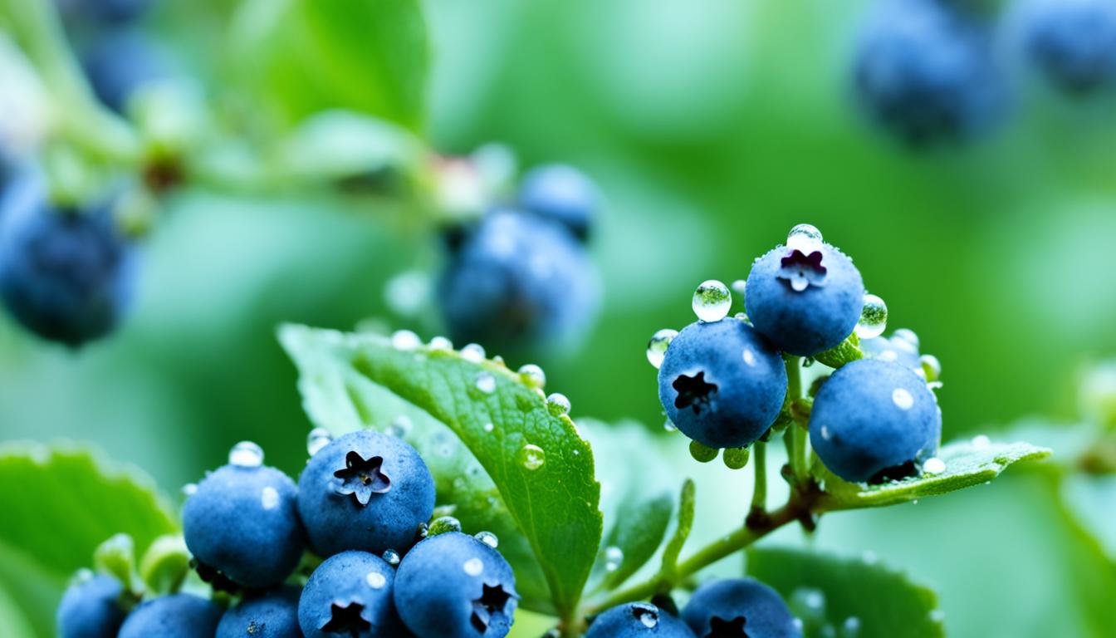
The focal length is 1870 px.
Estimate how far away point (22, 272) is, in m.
0.288
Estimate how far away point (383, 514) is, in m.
0.187
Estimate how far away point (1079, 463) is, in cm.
27.1
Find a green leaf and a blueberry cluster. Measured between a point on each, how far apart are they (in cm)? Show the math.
Green leaf: pixel (481, 430), depth: about 19.2 cm
Blueberry cluster: pixel (772, 341), depth: about 18.3 cm
Gap in the image plane: about 3.0 cm
Depth gap = 19.2 - 18.3 = 0.9 cm
Total distance = sqrt(gap in the image plane^2 + depth gap^2) = sqrt(3.0^2 + 0.9^2) = 3.1 cm
